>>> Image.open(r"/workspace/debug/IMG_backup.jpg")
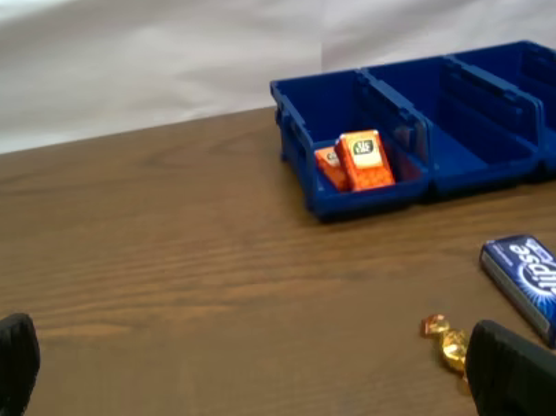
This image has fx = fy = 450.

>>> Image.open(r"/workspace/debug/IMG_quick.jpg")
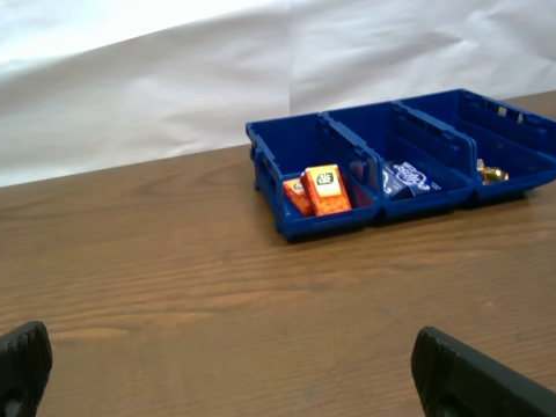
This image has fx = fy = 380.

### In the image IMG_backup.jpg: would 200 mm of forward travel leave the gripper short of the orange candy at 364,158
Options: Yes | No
Yes

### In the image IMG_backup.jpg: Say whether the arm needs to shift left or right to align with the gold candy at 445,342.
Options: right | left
right

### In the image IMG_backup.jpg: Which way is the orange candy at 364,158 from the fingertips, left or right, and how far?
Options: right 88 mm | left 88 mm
right 88 mm

